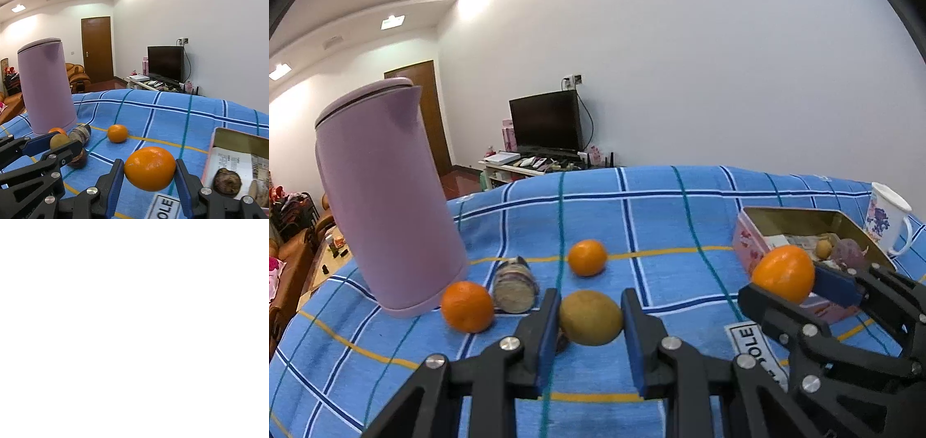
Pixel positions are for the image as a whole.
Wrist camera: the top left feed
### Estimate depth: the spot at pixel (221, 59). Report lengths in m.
1.226

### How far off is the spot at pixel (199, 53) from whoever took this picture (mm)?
1477

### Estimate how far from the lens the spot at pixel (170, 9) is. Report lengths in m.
1.692

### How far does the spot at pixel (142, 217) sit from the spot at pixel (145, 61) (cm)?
249.0

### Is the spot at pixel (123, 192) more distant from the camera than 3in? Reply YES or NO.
YES

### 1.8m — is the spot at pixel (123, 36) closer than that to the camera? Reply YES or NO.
NO

